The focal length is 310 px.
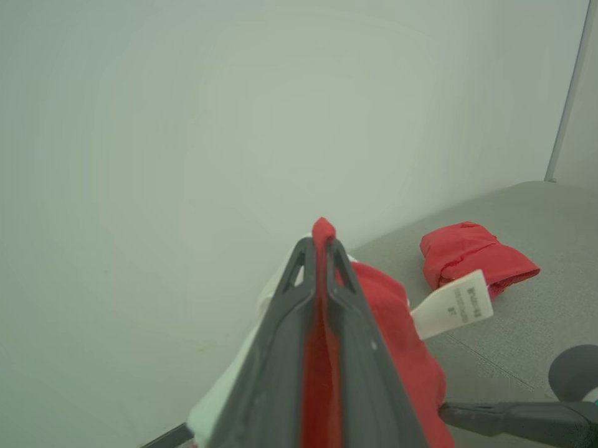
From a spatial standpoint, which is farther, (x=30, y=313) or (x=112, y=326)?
(x=112, y=326)

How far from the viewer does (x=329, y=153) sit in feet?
2.01

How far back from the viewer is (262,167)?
0.54m

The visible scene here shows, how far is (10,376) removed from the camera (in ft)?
1.31

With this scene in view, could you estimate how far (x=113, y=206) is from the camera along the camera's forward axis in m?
0.42

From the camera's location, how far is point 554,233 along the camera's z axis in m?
0.67

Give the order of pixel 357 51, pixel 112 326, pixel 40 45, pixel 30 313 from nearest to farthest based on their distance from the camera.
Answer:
pixel 40 45 → pixel 30 313 → pixel 112 326 → pixel 357 51

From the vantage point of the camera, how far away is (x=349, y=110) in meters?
0.61

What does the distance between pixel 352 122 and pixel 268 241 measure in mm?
295

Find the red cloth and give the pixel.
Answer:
[398,330]

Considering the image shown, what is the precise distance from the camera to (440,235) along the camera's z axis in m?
0.49

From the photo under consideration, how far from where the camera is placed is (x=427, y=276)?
1.506 feet

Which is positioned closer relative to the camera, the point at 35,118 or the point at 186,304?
the point at 35,118

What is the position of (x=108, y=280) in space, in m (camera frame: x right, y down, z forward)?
(-0.274, 0.082, 0.442)

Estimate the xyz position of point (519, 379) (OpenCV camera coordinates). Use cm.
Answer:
(28.7, 20.2, 35.9)

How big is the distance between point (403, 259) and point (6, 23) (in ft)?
2.13

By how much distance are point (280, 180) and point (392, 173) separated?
0.32 meters

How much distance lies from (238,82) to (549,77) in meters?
1.23
